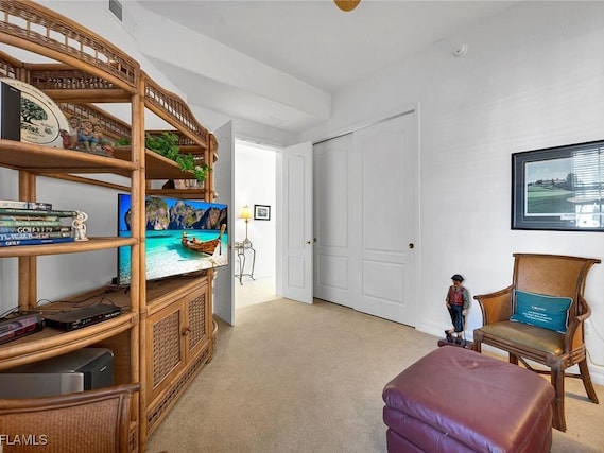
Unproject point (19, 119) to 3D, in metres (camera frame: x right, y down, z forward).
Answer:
(-1.10, -0.42, 1.16)

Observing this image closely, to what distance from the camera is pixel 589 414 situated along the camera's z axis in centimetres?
167

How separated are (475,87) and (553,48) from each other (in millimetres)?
595

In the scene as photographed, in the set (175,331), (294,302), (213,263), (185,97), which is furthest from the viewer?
(294,302)

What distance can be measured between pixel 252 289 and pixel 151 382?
145 inches

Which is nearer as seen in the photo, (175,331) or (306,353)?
(175,331)

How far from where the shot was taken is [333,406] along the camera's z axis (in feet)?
6.07

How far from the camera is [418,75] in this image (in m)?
3.11

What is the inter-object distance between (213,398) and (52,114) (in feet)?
6.15

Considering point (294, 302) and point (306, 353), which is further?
point (294, 302)

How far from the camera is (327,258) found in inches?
173

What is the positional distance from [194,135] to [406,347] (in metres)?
2.72

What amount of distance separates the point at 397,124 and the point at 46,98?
315 centimetres

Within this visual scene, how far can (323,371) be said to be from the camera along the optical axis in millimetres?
2294

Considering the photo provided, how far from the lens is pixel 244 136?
4.15 metres

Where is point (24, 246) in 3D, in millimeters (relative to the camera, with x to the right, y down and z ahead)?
(-1043, 77, 1119)

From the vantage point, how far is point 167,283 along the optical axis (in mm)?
2173

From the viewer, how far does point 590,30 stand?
80.1 inches

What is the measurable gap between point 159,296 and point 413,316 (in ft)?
8.73

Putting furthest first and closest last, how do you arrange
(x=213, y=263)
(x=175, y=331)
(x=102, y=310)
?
1. (x=213, y=263)
2. (x=175, y=331)
3. (x=102, y=310)

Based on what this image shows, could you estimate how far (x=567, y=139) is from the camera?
7.01 feet

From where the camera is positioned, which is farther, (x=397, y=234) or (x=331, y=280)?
(x=331, y=280)

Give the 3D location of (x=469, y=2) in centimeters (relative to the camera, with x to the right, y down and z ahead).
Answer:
(147, -195, 241)
